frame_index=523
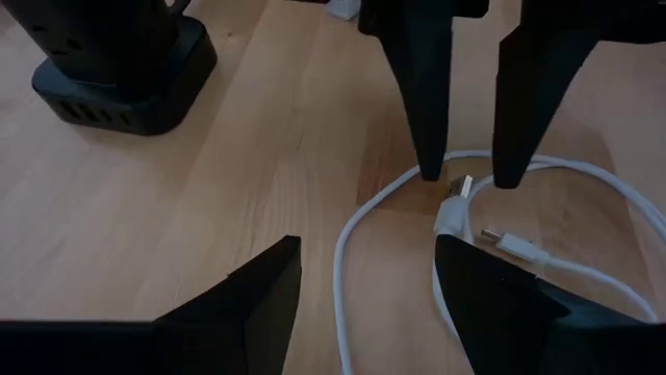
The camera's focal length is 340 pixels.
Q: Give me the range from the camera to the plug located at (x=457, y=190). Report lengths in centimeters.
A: Its depth is about 16.0 cm.
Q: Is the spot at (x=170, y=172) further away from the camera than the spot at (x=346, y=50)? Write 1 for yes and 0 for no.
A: 0
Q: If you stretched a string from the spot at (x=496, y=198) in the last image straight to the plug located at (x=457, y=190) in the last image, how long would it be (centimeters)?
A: Close to 2.4 cm.
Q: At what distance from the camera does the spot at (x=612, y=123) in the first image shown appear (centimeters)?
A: 19.1 cm.
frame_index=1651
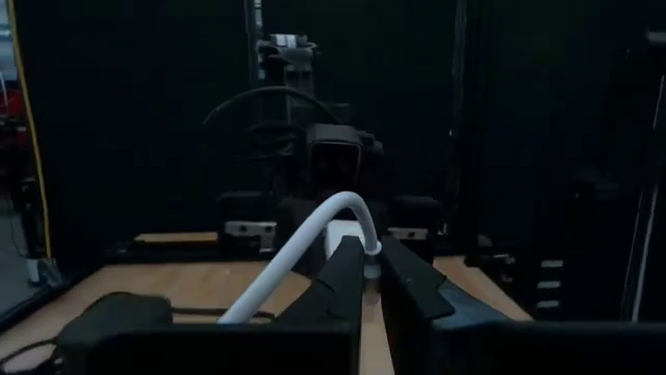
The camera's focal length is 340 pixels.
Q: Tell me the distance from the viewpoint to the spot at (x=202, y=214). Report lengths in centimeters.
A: About 111.0 cm from the camera.
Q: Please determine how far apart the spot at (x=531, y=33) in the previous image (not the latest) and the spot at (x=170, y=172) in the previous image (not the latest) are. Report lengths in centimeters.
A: Roughly 17.8 cm.
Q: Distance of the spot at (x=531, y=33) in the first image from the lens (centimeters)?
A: Approximately 13.3 cm.
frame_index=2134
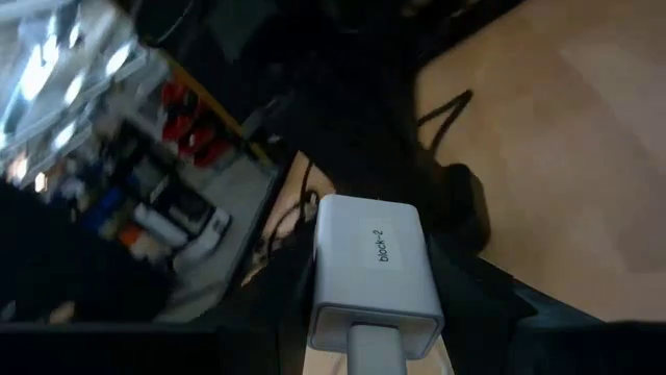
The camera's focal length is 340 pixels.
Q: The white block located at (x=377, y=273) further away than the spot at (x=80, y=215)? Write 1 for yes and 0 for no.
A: 0
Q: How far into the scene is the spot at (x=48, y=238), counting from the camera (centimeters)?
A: Looks like 243.2 cm.
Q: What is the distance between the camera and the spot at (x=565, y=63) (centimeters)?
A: Maybe 34.5 cm.
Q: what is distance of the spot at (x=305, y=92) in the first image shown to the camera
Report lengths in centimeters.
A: Around 20.4 cm.
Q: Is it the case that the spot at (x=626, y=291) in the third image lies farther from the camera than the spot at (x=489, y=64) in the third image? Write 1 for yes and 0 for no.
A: 0
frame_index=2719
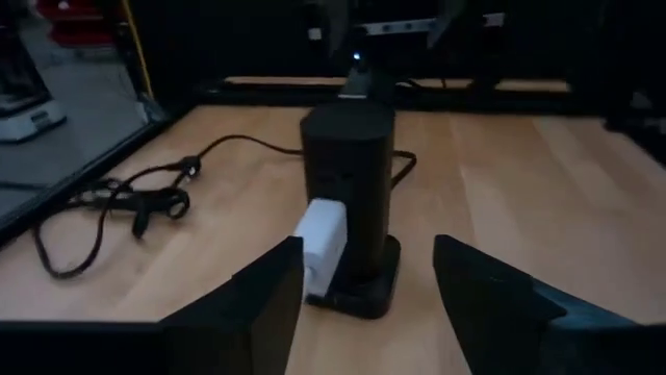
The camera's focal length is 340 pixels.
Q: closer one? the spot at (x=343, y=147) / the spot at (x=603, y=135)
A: Should be the spot at (x=343, y=147).
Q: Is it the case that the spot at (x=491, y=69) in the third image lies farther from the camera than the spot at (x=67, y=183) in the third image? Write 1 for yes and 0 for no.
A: 0
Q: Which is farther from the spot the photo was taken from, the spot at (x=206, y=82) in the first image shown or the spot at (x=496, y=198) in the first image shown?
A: Probably the spot at (x=206, y=82) in the first image shown.
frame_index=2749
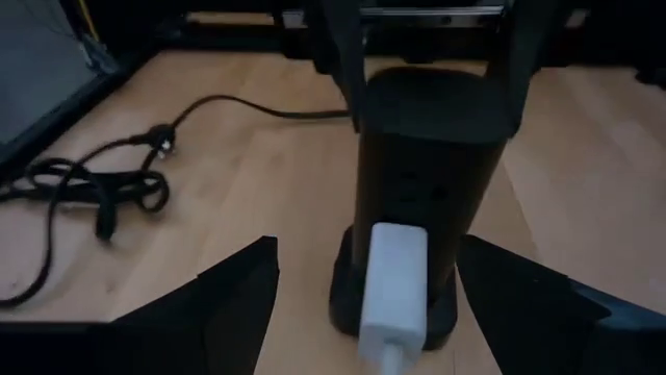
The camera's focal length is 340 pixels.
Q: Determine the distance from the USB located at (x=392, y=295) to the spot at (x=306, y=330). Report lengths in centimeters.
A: About 11.7 cm apart.
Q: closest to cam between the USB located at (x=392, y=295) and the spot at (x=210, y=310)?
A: I'd say the spot at (x=210, y=310).
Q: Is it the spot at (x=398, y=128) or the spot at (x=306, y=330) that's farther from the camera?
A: I'd go with the spot at (x=306, y=330).
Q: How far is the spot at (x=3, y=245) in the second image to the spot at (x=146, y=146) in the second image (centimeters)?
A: That's roughly 276.1 cm.
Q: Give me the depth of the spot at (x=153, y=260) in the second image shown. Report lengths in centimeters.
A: 66.1 cm or so.
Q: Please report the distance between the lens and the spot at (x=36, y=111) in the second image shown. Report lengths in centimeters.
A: It's about 112.2 cm away.
